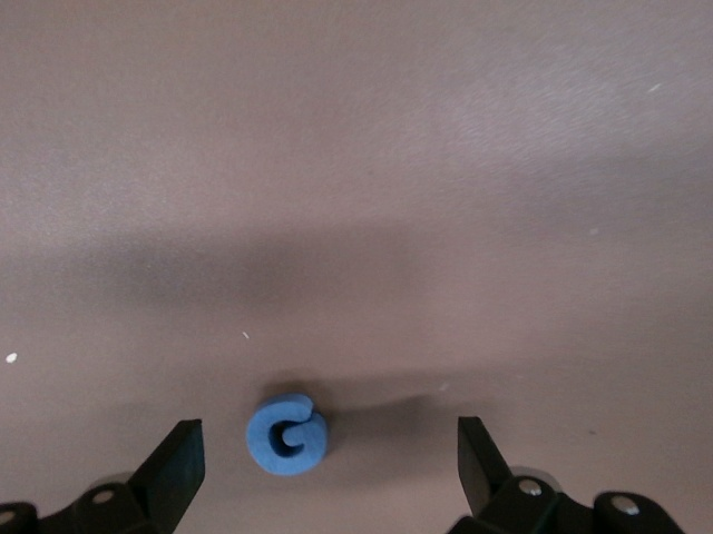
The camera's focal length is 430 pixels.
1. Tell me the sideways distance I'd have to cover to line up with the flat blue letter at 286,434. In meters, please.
left by 0.018m
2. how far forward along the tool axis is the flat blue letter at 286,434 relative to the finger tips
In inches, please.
0.2in
